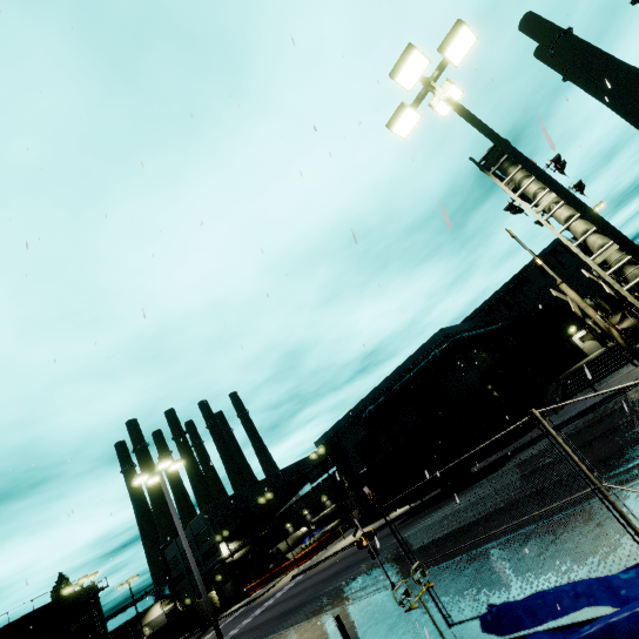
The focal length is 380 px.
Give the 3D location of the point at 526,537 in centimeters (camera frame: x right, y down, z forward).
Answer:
(624, 652, 1138)

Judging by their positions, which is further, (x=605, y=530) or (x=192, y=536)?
(x=192, y=536)

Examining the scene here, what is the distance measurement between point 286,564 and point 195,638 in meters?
17.8

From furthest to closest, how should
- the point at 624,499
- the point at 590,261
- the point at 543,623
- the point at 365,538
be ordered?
1. the point at 365,538
2. the point at 624,499
3. the point at 590,261
4. the point at 543,623

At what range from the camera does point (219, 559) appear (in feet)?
204

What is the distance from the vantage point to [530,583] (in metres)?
8.86

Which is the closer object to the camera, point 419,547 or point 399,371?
point 419,547

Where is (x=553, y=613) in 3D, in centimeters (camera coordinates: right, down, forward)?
(443, 553, 717)

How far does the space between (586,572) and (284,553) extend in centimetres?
5767

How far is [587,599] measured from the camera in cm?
691

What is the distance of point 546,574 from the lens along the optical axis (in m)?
8.72

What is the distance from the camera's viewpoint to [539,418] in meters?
7.62

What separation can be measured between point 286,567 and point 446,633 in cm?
5244

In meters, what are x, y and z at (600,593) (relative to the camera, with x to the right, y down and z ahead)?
(5.05, 4.90, 6.79)

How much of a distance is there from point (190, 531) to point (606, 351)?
234ft

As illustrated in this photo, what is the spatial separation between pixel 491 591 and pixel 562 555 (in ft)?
6.65

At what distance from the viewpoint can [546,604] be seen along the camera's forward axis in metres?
7.38

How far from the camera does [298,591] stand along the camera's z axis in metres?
33.2

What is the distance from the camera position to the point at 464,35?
759 centimetres

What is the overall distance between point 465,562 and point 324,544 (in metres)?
45.4

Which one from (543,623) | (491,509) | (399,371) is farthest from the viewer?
(399,371)

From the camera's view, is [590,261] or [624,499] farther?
[624,499]

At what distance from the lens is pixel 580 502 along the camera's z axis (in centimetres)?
1194
